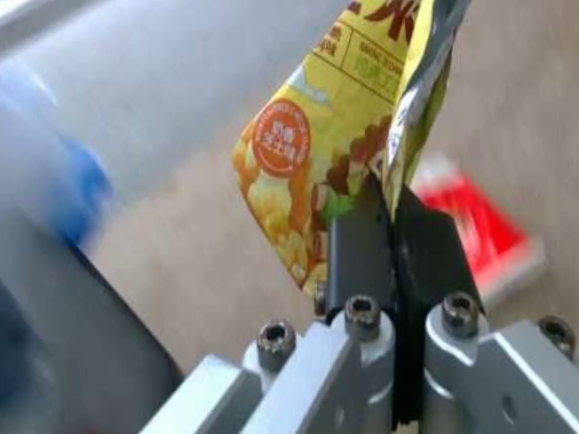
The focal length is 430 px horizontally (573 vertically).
In three-dimensional space, how far apart are the spot at 193,313 and the red packet at 477,225?
[A] 63.7 centimeters
[B] 120.6 centimeters
[C] 33.6 centimeters
[D] 17.8 centimeters
Answer:
C
Which is nearer to us in this shot, the red packet at 477,225 or the spot at 567,124?
[A] the red packet at 477,225
[B] the spot at 567,124
Answer:
A
Please report the distance between the lens and the spot at 193,313.
[A] 105.2 centimeters
[B] 53.6 centimeters
Answer:
B
Check whether the spot at 118,250 lies at a greater depth than the spot at 132,109.
[A] No
[B] Yes
Answer:
A
Can you tell how far the spot at 490,79 is from the camera?
[A] 61.6 centimeters
[B] 107.6 centimeters
[C] 20.2 centimeters
[D] 35.3 centimeters
Answer:
A
How far does the camera sit from the spot at 228,67?
[A] 109.1 centimeters
[B] 59.3 centimeters
Answer:
A
distance camera the spot at 198,337
[A] 87.0 centimeters
[B] 50.8 centimeters
Answer:
B
